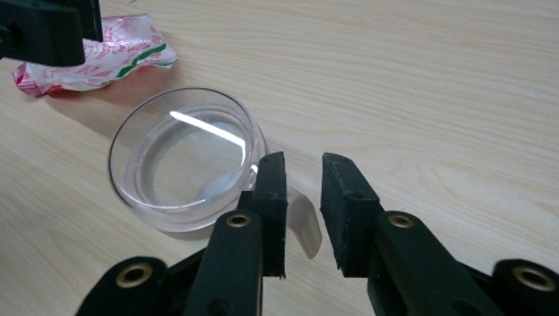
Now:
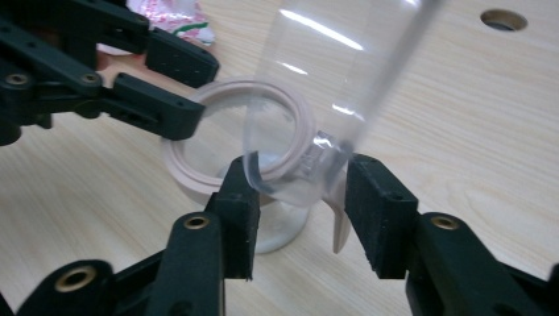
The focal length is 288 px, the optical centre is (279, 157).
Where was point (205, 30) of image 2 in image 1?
[166, 50]
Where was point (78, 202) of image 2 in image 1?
[72, 243]
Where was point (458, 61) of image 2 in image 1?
[416, 38]
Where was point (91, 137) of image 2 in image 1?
[74, 178]
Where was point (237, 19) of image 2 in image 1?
[197, 31]
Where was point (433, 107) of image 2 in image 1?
[396, 90]
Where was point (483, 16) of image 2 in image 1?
out of view
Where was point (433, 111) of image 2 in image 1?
[397, 94]
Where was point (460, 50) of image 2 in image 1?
[418, 26]
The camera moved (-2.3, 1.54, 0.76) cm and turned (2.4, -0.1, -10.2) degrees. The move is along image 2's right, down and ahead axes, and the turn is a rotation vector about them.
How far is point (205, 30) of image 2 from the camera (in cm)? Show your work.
Same point in image 1: (166, 50)
Lens distortion: small
With the camera's turn undone = (166, 50) rotated by (-2.4, 0.1, 10.2) degrees = (188, 46)
Disparity in x = 188 - 205 = -17 px
Pixels from centre = 188 - 279 = -91 px
Depth = (focal length * move right - pixels from centre * move ahead) / disparity = (288 * (-2.3) - (-91) * 0.76) / (-17) = (-662.4 - (-69.16)) / (-17) = -593.24 / (-17) = 34.9 cm
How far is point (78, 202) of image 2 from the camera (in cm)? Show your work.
Same point in image 1: (72, 243)
Lens distortion: small
With the camera's turn undone = (72, 243) rotated by (-2.4, 0.1, 10.2) degrees = (57, 218)
Disparity in x = 57 - 78 = -21 px
Pixels from centre = 57 - 279 = -222 px
Depth = (focal length * move right - pixels from centre * move ahead) / disparity = (288 * (-2.3) - (-222) * 0.76) / (-21) = (-662.4 - (-168.72)) / (-21) = -493.68 / (-21) = 23.5 cm
